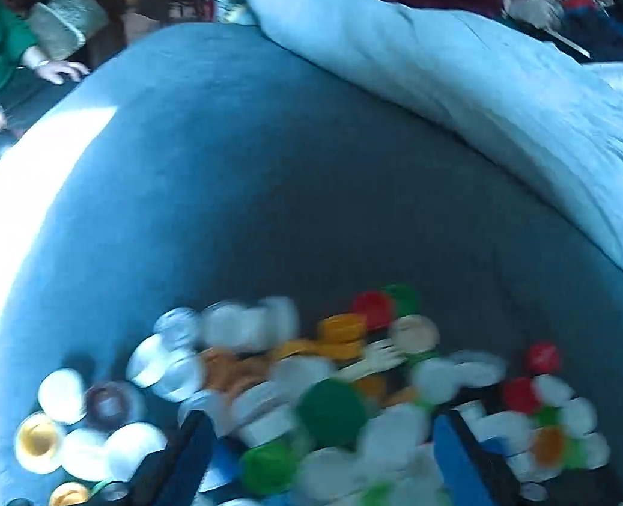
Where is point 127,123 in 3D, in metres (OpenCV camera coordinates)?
(-0.250, -0.189, 0.447)

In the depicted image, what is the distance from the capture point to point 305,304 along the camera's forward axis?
270 millimetres

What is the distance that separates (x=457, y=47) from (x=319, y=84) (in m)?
0.374

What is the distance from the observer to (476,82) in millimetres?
581

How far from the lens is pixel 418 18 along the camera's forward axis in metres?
0.751

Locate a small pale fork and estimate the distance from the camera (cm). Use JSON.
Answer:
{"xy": [375, 360], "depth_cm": 23.4}

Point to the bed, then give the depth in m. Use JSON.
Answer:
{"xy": [258, 186], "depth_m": 0.366}

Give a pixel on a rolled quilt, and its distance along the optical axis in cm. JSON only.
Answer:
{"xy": [499, 95], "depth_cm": 56.3}

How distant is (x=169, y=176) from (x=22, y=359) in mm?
229

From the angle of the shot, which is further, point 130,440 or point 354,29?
point 354,29

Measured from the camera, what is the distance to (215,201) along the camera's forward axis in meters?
0.342

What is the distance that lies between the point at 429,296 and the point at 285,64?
56.8cm

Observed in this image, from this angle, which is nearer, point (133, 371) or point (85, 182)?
point (133, 371)

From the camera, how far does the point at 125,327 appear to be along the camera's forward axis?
238 mm

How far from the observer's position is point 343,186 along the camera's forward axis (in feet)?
1.265

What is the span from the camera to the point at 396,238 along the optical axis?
339 millimetres

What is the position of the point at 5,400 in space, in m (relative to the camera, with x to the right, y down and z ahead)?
(-0.220, 0.090, 0.180)

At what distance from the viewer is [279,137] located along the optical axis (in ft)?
1.452

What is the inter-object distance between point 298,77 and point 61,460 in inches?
24.97

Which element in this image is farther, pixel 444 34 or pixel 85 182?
pixel 444 34
